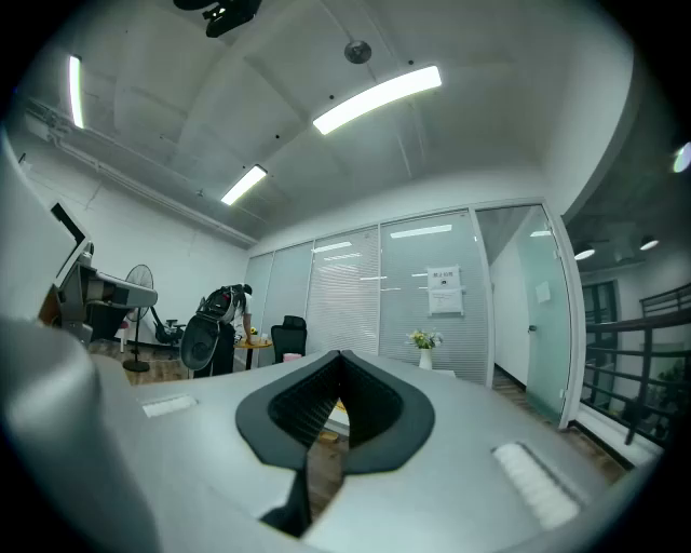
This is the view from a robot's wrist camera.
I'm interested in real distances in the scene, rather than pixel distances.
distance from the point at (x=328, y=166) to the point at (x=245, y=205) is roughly 7.6 ft
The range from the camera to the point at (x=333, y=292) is 6.9 ft.
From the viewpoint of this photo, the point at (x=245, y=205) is 11.2 ft away.
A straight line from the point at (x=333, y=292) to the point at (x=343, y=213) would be 3.9 ft long.
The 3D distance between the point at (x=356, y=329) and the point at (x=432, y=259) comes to 3.7 ft.
